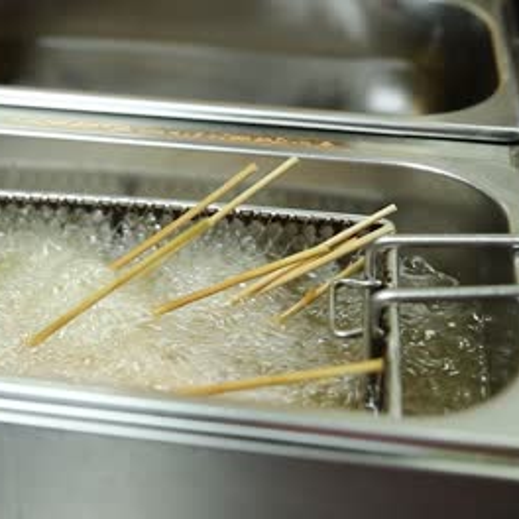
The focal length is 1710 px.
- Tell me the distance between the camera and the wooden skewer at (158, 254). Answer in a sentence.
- Along the camera's viewing axis, the wooden skewer at (158, 254) is 67.9 cm out.
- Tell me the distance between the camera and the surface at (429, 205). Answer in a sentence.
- Along the camera's viewing axis, the surface at (429, 205) is 72.6 cm out.
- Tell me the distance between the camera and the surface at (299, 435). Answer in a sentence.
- Along the camera's viewing axis, the surface at (299, 435) is 57.1 cm out.
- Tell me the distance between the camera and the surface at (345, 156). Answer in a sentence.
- Along the camera's viewing axis, the surface at (345, 156) is 72.8 cm out.
